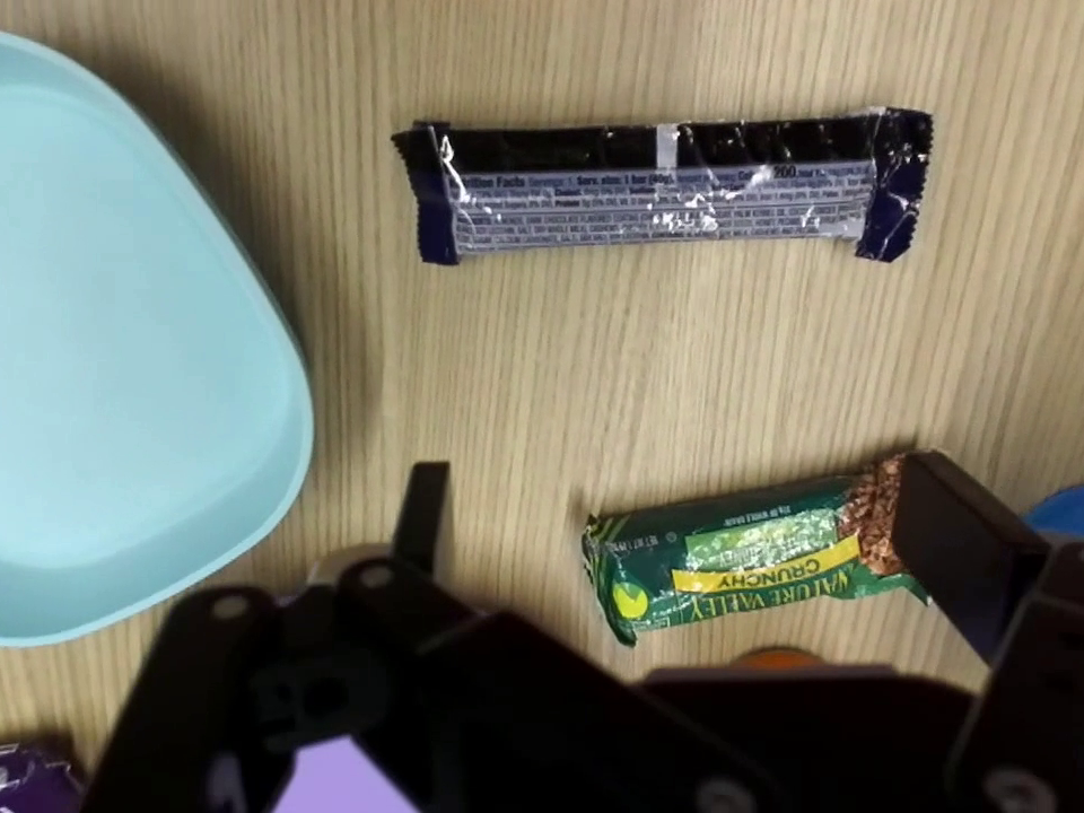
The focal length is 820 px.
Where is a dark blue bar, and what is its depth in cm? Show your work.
Location: (671, 188)
Edge pixels: (415, 199), (924, 184)
Size in pixels = sqrt((924 - 415)**2 + (199 - 184)**2) = 509 px
Physical size ~ 15.9 cm
Depth = focal length * physical size / size in pixels = 820 * 15.9 / 509 = 25.6 cm
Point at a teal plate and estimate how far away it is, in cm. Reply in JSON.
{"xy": [43, 328], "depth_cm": 28.8}
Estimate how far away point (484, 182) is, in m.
0.254
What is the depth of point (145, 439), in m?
0.302
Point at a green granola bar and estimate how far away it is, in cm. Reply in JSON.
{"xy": [750, 552], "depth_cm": 29.1}
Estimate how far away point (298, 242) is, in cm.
27.8
